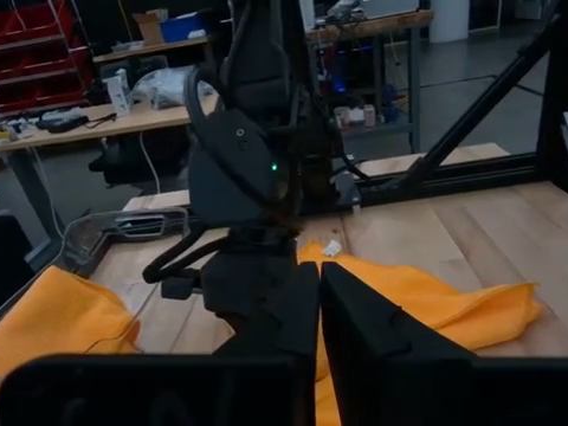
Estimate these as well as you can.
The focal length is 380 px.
How far is the spot at pixel (8, 270) from me, looking through this camera? [metres] Format: JSON
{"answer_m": 2.06}

Which one is more in the foreground, the spot at pixel (413, 89) or the spot at pixel (433, 90)? Format: JSON
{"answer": "spot at pixel (413, 89)"}

How far is the spot at pixel (553, 315) from where the picture was taken? [metres] Format: JSON
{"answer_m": 0.37}

